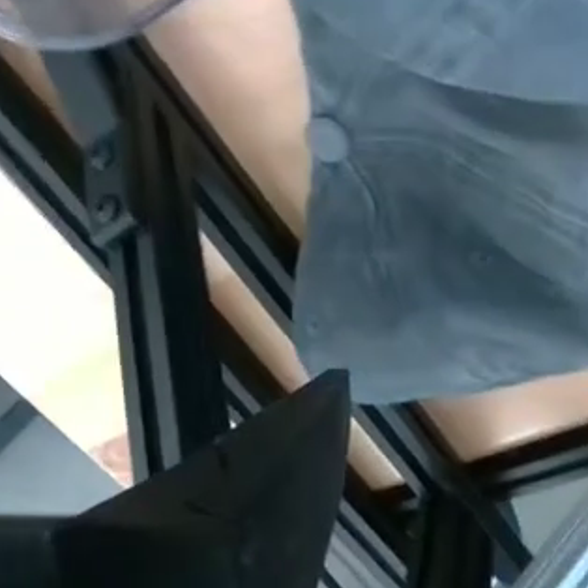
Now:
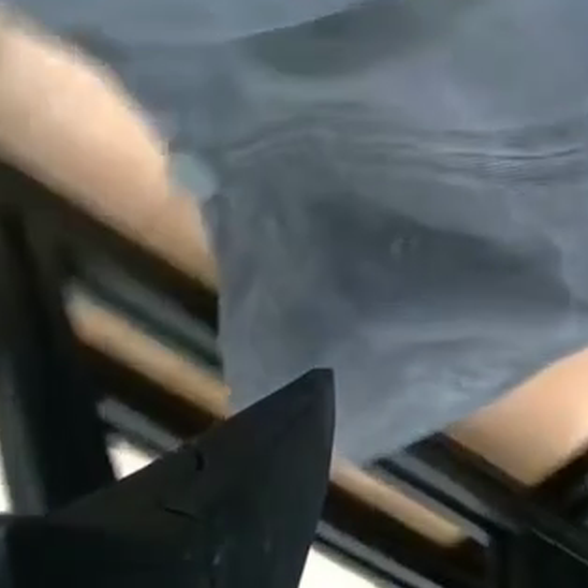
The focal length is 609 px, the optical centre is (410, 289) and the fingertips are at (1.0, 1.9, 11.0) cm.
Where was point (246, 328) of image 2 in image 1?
[332, 281]
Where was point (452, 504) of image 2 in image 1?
[404, 454]
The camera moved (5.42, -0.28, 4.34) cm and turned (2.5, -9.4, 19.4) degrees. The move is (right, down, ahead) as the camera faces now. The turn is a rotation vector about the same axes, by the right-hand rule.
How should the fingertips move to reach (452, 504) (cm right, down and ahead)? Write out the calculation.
In image 1: (404, 454)
Lens distortion: small
Without the rotation = (404, 454) rotated by (-2.5, 9.4, -19.4) degrees = (565, 461)
Shift in x = 565 − 452 = 113 px
Pixels from centre = 565 − 410 = 155 px
Depth = (focal length × move right − pixels from centre × move ahead) ÷ shift = (609 × 5.42 − 155 × 4.34) ÷ 113 = (3300.78 − 672.7) ÷ 113 = 2628.08 ÷ 113 = 23.3 cm
Right of the camera = (x − centre x) × depth ÷ focal length = (452 − 410) × 23.3 ÷ 609 = 1.6 cm
Down from the camera = (y − centre y) × depth ÷ focal length = (504 − 289) × 23.3 ÷ 609 = 8.2 cm
Offset = (right, down, depth) − fingertips = (1.6, 8.2, 23.3) − (1.0, 1.9, 11.0) = (0.6, 6.3, 12.3) cm
Between the fingers? no
